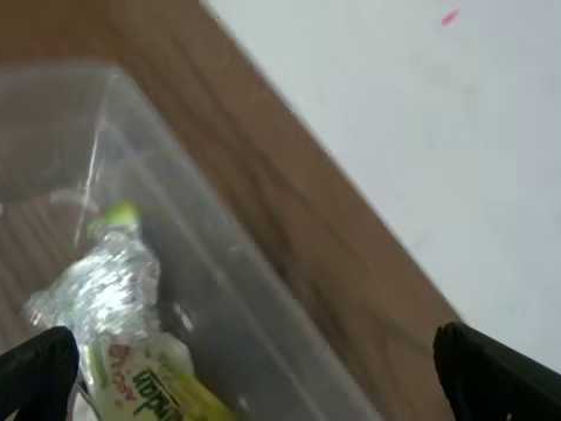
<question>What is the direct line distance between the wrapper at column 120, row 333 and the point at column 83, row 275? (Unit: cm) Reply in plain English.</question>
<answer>It comes to 4.2 centimetres.</answer>
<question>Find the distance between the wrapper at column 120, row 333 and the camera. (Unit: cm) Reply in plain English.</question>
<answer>The camera is 20.8 centimetres from the wrapper at column 120, row 333.</answer>
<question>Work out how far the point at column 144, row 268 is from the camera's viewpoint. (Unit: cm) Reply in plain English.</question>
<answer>23.1 centimetres or so.</answer>
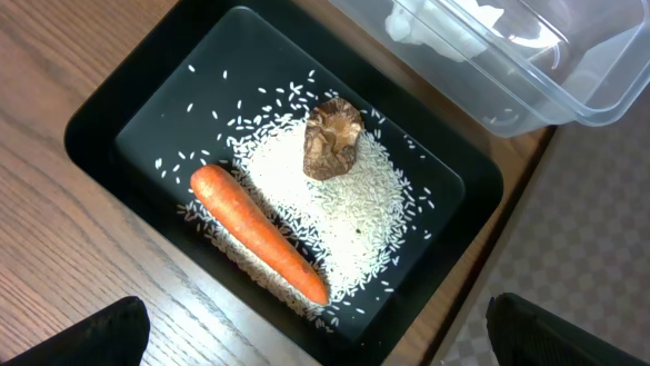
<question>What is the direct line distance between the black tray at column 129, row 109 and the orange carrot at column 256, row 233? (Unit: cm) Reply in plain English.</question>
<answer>It comes to 14.0 centimetres.</answer>
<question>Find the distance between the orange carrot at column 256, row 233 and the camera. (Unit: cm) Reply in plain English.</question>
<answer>The camera is 25.8 centimetres from the orange carrot at column 256, row 233.</answer>
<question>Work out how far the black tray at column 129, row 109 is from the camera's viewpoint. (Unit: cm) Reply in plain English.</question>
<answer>27.7 centimetres or so.</answer>
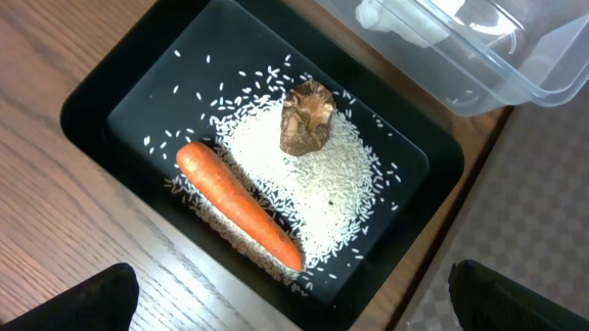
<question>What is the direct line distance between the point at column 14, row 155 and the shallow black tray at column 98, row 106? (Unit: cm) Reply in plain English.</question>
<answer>It comes to 8.6 centimetres.</answer>
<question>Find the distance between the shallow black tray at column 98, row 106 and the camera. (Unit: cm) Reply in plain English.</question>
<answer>The camera is 27.2 centimetres from the shallow black tray at column 98, row 106.</answer>
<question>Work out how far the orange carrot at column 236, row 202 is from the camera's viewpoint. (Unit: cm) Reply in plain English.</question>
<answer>25.9 centimetres or so.</answer>
